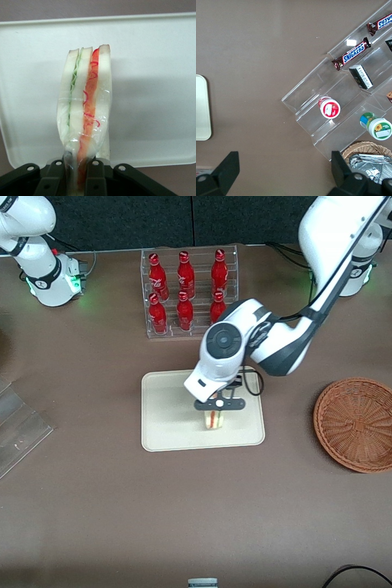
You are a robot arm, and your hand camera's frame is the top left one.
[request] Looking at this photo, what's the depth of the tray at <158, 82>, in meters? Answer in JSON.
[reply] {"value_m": 0.27}
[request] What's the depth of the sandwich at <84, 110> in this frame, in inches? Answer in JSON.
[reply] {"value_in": 5}
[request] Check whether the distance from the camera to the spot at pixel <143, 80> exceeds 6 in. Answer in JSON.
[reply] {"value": true}
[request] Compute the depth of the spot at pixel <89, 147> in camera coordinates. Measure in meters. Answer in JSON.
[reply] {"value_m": 0.12}
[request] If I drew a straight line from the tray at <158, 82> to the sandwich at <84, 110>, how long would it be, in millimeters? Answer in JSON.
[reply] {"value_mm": 180}
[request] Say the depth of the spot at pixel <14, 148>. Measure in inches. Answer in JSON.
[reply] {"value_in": 12}
